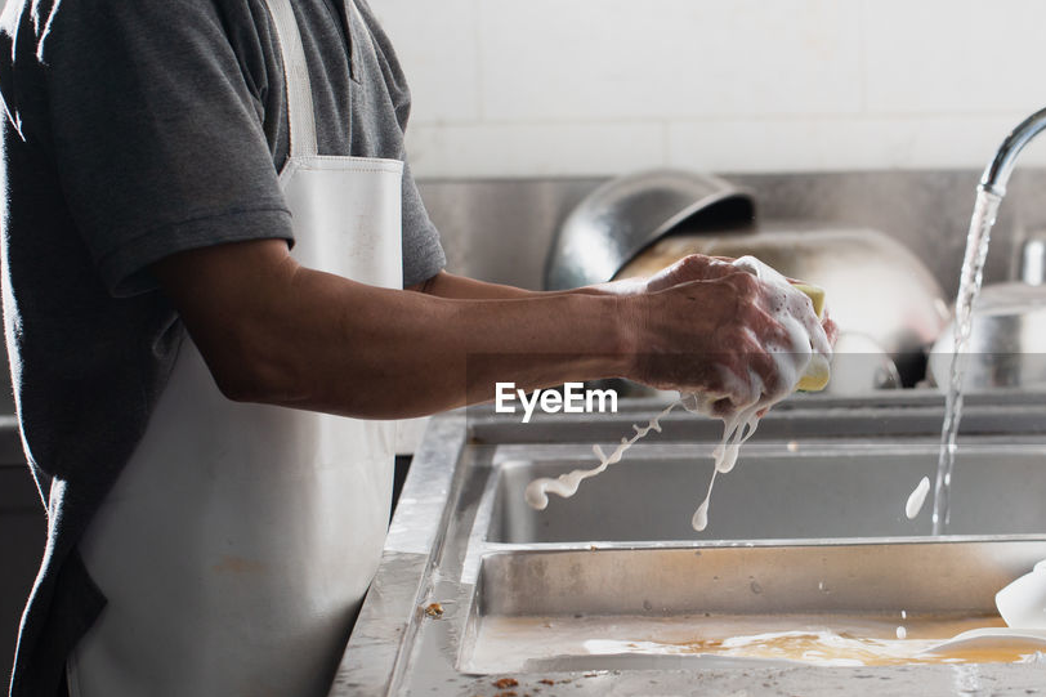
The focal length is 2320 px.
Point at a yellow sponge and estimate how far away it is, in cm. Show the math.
Position in the image: (817, 361)
Edges: (813, 284), (814, 391)
Size in the image = sqrt((814 - 813)^2 + (391 - 284)^2) = 107 px
Actual size: about 6.6 cm
Depth = focal length * actual size / size in the image = 2320 * 6.6 / 107 = 143.1 cm
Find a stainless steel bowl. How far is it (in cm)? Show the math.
Position in the image: (844, 277)
Edges: (653, 244), (947, 320)
Size in the image = sqrt((947 - 653)^2 + (320 - 244)^2) = 304 px
Actual size: about 26.6 cm
Depth = focal length * actual size / size in the image = 2320 * 26.6 / 304 = 203.0 cm
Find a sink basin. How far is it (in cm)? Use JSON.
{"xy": [786, 603], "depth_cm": 150.9}
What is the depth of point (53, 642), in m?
1.360
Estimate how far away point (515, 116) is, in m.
2.381
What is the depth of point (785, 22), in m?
2.364
